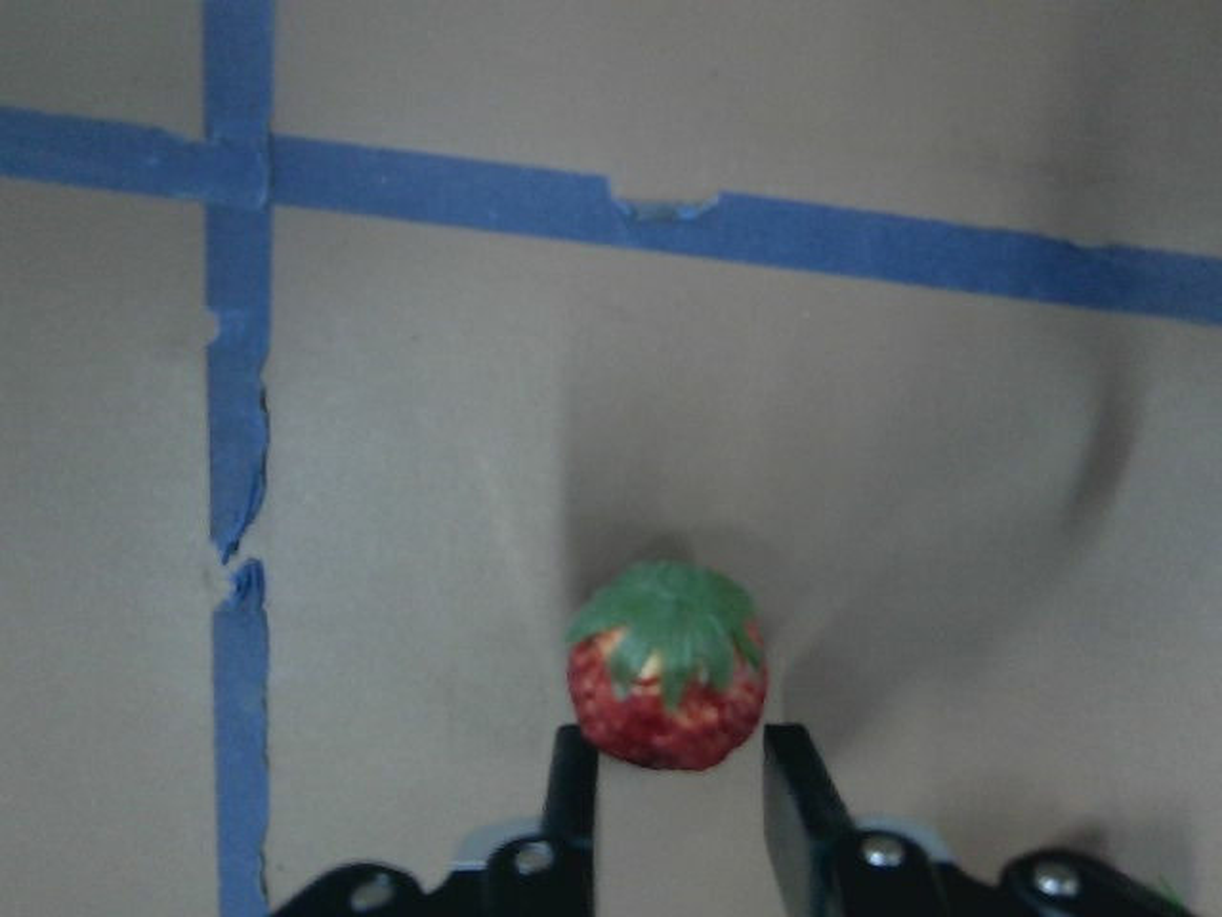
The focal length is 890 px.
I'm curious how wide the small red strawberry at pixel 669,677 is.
roughly 3.2 centimeters
